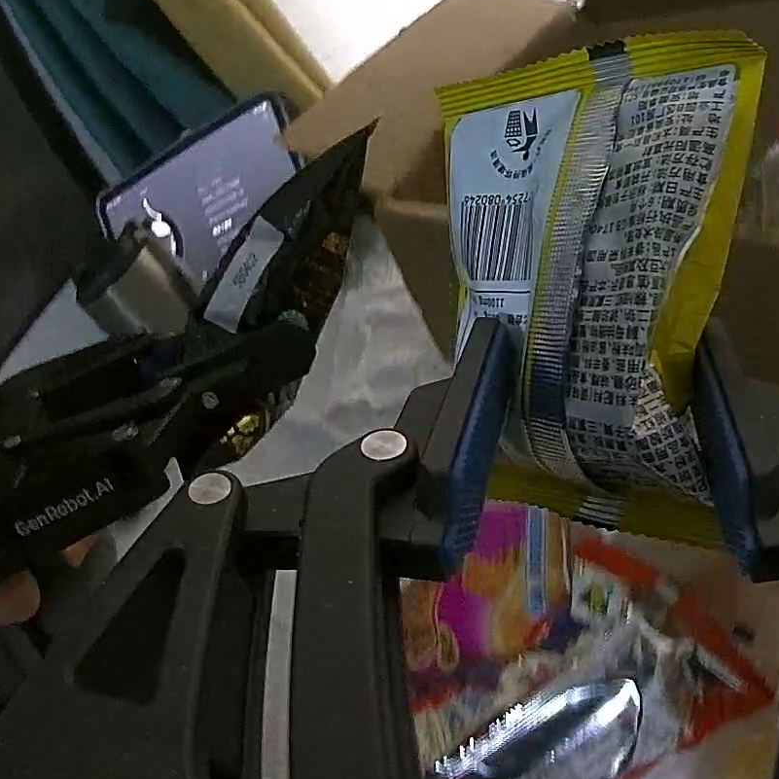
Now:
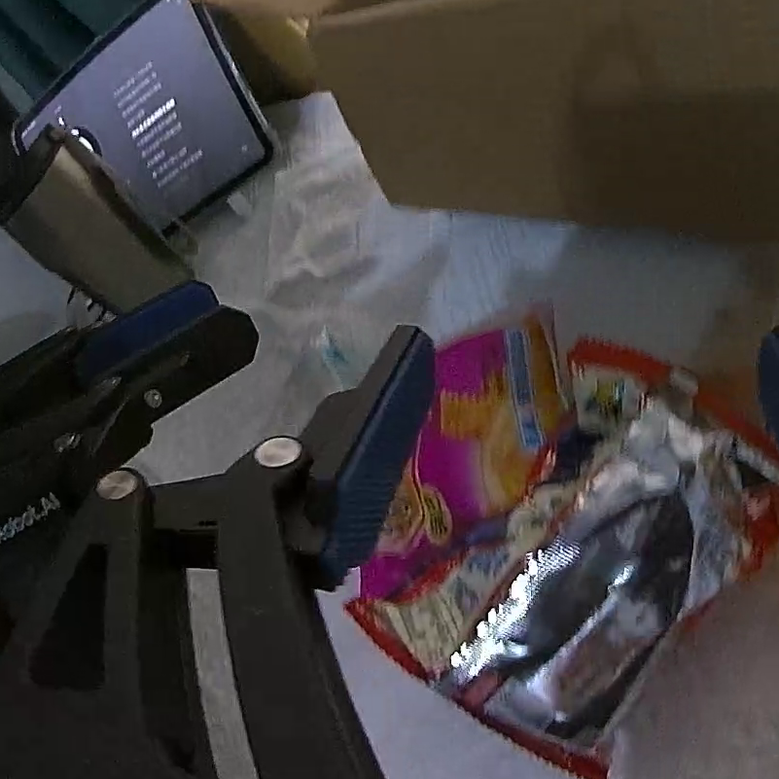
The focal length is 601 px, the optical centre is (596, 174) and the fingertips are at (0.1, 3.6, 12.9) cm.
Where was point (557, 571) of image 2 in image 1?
[528, 721]
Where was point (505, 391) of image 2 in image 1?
[520, 562]
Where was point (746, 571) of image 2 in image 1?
[684, 746]
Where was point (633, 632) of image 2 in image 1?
[581, 777]
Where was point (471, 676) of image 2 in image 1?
out of view
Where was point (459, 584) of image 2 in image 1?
[453, 711]
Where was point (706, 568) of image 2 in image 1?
[650, 740]
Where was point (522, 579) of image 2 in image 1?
[499, 722]
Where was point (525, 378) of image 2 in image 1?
[539, 554]
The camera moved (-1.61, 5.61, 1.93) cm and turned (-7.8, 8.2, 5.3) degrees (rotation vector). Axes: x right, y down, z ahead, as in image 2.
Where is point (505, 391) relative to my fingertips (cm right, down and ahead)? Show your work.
In image 1: (520, 562)
Lens distortion: too large to triangulate
Estimated depth ≈ 20.2 cm
Right of the camera ≈ -3.3 cm
Down from the camera ≈ 7.7 cm
Offset = (right, down, depth) − fingertips = (-3.3, 7.7, 20.2) − (0.1, 3.6, 12.9) = (-3.4, 4.1, 7.3) cm
Would closing now pinch that exact spot? no
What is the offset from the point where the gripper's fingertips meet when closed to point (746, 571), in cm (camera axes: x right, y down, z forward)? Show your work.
In image 1: (684, 746)
Lens distortion: too large to triangulate
Estimated depth ≈ 13.7 cm
Right of the camera ≈ 4.2 cm
Down from the camera ≈ 11.1 cm
Offset = (right, down, depth) − fingertips = (4.2, 11.1, 13.7) − (0.1, 3.6, 12.9) = (4.1, 7.5, 0.8) cm
Would closing now pinch that exact spot? no
